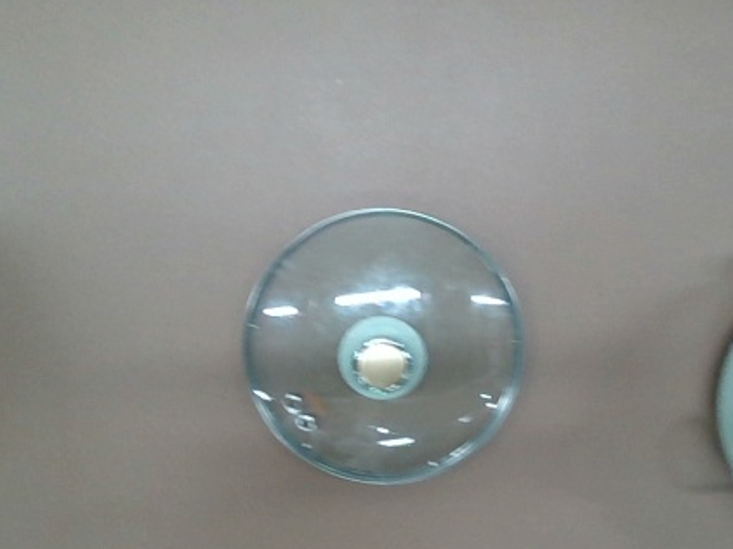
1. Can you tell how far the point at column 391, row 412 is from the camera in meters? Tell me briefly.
I'd say 0.582 metres.
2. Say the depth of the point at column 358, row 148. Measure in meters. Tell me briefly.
About 0.565 metres from the camera.
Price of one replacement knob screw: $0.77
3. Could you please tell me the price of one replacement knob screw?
$0.77
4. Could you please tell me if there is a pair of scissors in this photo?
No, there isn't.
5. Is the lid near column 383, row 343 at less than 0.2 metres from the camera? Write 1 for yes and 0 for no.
0
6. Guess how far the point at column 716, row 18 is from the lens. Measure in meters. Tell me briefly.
Close to 0.551 metres.
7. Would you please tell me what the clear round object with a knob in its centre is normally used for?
It is normally used to cover a pot or pan while cooking.
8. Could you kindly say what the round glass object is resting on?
The round glass object is resting on a plain greyish-brown surface.
